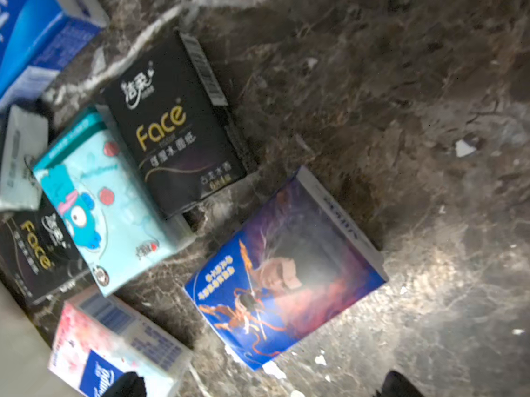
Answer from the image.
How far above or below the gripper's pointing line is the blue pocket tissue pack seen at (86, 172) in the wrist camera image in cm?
up by 3.3
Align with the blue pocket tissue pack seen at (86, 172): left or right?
left
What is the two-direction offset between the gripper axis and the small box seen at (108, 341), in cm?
left by 8.2, down by 5.1
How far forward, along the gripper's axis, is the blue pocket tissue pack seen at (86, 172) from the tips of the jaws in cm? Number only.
7.6
